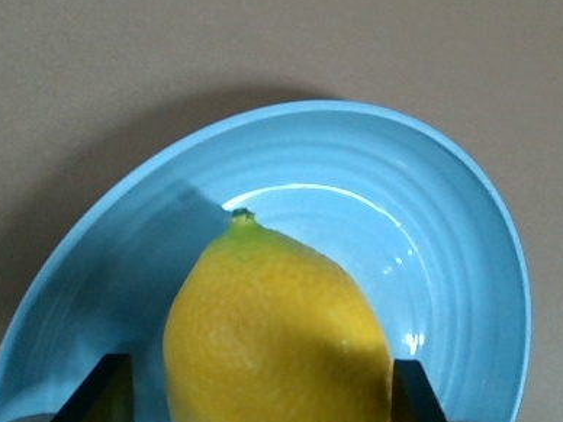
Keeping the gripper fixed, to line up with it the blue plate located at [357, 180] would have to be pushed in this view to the left.
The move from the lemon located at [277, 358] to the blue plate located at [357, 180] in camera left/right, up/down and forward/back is 26 millimetres to the right, 45 millimetres up and 57 millimetres forward.
